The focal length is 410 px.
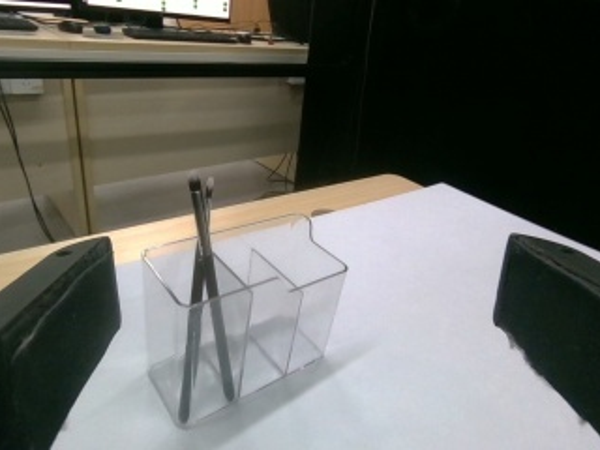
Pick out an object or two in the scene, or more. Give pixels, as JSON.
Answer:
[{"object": "clear plastic three-compartment organiser", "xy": [282, 319]}]

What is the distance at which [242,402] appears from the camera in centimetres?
27.7

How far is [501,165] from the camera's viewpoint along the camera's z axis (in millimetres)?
1191

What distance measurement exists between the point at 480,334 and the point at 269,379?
209 millimetres

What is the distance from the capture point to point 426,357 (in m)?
0.345

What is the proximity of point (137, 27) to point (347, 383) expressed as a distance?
1681mm

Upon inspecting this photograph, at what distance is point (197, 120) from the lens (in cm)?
160.9

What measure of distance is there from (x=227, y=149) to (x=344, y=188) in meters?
1.186

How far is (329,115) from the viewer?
1501 millimetres

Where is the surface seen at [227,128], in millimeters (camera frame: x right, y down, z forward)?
(-312, -414, 1727)

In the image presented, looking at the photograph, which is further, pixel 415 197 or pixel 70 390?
pixel 415 197

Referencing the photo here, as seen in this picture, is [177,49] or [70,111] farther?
[177,49]

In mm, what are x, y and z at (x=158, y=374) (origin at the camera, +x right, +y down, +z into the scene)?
(-92, 97, 257)

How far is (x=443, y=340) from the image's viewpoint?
0.367 metres

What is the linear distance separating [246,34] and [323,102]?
0.602m

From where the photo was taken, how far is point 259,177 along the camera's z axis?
7.216 ft

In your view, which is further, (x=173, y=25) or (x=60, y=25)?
(x=173, y=25)

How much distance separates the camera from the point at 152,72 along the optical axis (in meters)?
1.007
